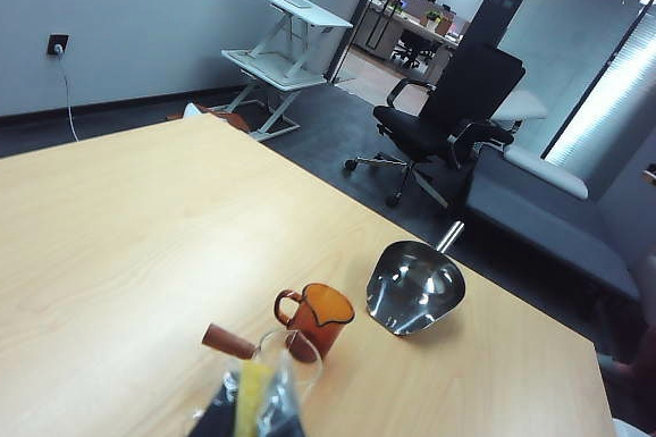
Quick check: width of the cup at <324, 311>? Round it. Answer: 7 cm.
